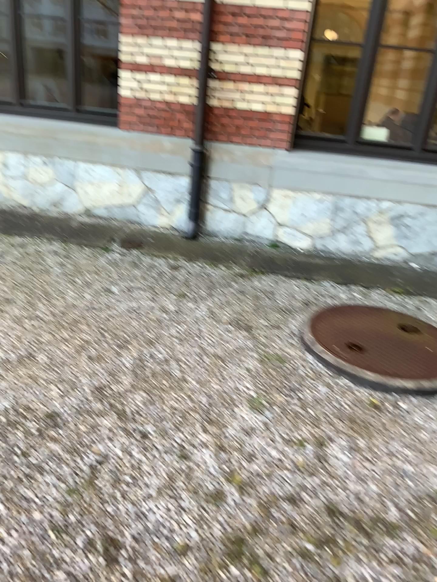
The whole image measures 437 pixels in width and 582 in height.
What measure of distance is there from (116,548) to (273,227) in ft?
10.9

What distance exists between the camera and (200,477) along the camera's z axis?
6.13 ft

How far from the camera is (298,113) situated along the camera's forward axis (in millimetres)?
4391

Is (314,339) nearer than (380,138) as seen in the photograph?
Yes

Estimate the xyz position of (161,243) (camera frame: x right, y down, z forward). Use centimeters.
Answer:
(-51, -38, 436)

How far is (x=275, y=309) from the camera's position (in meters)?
3.30

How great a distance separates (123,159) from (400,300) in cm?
273

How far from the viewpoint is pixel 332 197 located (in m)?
4.24

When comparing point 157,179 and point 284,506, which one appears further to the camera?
point 157,179

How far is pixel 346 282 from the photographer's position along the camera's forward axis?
3893mm

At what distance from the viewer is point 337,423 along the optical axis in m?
2.23

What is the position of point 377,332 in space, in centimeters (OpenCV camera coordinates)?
(99, 29, 296)

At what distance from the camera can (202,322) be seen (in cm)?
304

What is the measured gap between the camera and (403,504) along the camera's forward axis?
1.82 metres

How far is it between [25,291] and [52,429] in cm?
143

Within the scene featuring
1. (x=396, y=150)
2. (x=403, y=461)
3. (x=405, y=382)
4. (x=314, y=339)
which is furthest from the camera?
(x=396, y=150)

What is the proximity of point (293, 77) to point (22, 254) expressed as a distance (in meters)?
2.67

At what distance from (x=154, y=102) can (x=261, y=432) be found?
3226mm

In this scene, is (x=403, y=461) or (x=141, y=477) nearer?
(x=141, y=477)

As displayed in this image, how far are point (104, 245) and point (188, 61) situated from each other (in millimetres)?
1730

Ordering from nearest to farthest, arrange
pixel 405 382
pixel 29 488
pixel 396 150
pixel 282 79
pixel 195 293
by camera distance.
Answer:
pixel 29 488
pixel 405 382
pixel 195 293
pixel 282 79
pixel 396 150

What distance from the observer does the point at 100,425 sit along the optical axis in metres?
2.10

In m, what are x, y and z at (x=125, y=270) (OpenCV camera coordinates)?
(-0.72, -0.11, 3.72)
